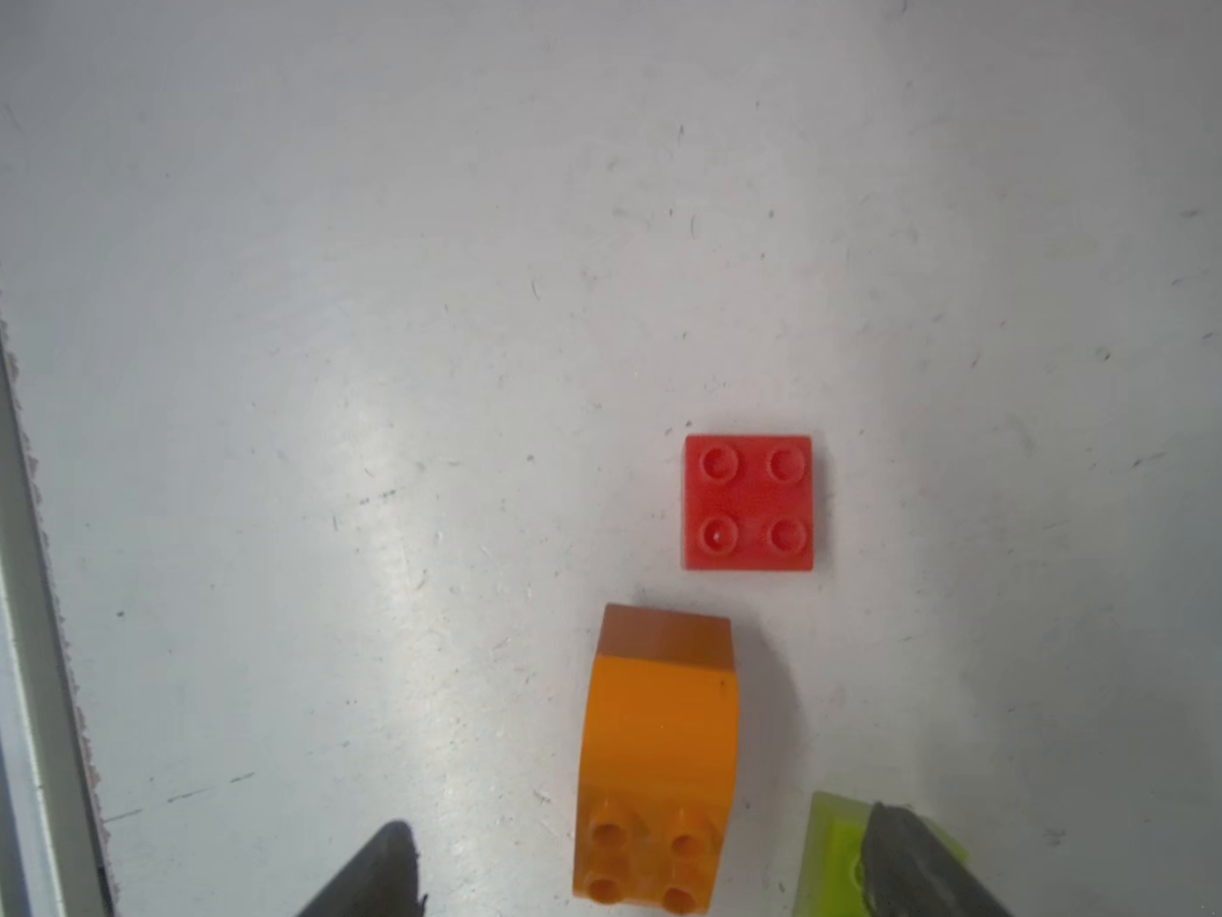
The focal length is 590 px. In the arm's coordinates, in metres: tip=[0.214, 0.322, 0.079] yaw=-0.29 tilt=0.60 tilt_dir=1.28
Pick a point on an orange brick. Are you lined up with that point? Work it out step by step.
Orange brick: pixel (658, 757)
Where the gripper would land if lowered vertically: (625, 791)
Offset right in the picture ≈ 0.006 m
Offset up in the picture ≈ 0.007 m
Picture right, in the arm's axes = (cos(yaw), sin(yaw)) = (cos(-0.29), sin(-0.29)) = (0.958, -0.286)
Picture up, in the arm's axes = (-sin(yaw), cos(yaw)) = (0.286, 0.958)
Move = offset right × picture right + offset up × picture up = 0.006 × (0.958, -0.286) + 0.007 × (0.286, 0.958) = (0.008, 0.005) m
New position = tip + move = (0.214, 0.322) + (0.008, 0.005) = (0.222, 0.327) m
Distance to move = √(0.008² + 0.005²) = 0.009 m
Lined up (within 0.02 m)? 0.009 < 0.02, so yes
